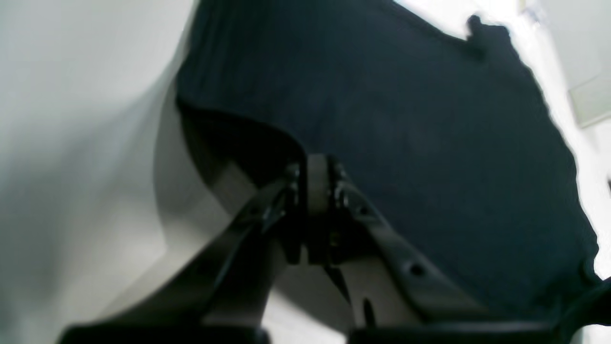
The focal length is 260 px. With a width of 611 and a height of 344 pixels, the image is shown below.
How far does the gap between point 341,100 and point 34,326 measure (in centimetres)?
27.6

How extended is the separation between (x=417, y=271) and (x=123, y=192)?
0.19 metres

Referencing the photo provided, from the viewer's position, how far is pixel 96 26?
202mm

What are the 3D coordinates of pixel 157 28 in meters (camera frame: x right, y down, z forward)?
(-0.132, -0.125, 0.221)

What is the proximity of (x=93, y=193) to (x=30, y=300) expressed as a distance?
64mm

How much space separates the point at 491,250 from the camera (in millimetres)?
286

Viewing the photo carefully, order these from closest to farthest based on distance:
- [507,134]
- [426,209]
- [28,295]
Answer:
[28,295]
[426,209]
[507,134]

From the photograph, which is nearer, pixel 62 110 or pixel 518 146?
pixel 62 110

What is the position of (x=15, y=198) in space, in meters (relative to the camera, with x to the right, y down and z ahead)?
(-0.174, 0.014, 0.150)

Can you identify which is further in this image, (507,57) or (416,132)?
(507,57)

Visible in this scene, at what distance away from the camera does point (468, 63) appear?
40.3 cm

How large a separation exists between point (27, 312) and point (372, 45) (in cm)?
38.0

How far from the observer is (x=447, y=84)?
36.1 cm

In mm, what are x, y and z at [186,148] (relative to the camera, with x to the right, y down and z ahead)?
(-94, -20, 196)

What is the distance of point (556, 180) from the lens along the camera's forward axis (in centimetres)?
39.2

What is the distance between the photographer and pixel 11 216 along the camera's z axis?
146mm

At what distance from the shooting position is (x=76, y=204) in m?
0.16

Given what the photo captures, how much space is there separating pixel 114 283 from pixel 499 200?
39.3 centimetres

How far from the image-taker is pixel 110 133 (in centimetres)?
18.0

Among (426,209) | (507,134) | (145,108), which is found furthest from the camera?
(507,134)

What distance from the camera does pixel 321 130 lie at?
249mm

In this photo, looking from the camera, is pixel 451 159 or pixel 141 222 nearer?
pixel 141 222

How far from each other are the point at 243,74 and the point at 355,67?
0.435 feet
